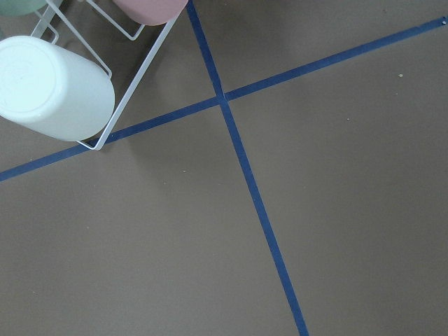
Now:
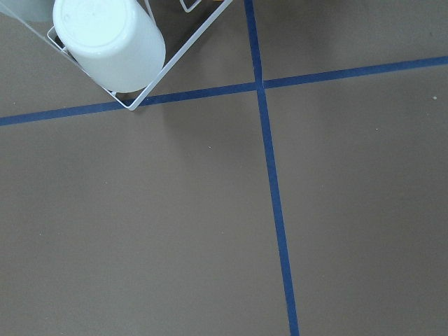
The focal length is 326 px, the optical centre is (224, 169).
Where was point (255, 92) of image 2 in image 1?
[218, 106]
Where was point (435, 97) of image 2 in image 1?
[400, 75]
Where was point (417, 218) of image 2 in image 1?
[407, 201]
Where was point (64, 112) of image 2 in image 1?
[32, 165]
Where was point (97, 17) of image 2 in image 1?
[26, 79]
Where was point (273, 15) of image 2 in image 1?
[221, 24]
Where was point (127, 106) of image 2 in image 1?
[93, 147]
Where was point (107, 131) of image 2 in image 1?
[78, 176]
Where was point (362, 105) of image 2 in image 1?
[328, 97]
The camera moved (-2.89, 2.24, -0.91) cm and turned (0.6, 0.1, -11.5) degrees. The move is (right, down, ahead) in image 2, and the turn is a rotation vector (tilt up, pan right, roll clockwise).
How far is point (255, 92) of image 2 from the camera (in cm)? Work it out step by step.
Same point in image 1: (218, 106)
Lens distortion: small
With the camera's turn undone = (218, 106) rotated by (-0.6, -0.1, 11.5) degrees = (230, 110)
Parallax in x = 230 - 255 = -25 px
Pixels from centre = 230 - 224 = 6 px
Depth = (focal length * move right - pixels from centre * move ahead) / parallax = (326 * (-2.89) - 6 * (-0.91)) / (-25) = (-942.14 - (-5.46)) / (-25) = -936.68 / (-25) = 37.5 cm
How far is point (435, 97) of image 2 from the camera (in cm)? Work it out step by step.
Same point in image 1: (400, 75)
Lens distortion: small
With the camera's turn undone = (400, 75) rotated by (-0.6, -0.1, 11.5) degrees = (414, 115)
Parallax in x = 414 - 435 = -21 px
Pixels from centre = 414 - 224 = 190 px
Depth = (focal length * move right - pixels from centre * move ahead) / parallax = (326 * (-2.89) - 190 * (-0.91)) / (-21) = (-942.14 - (-172.9)) / (-21) = -769.24 / (-21) = 36.6 cm
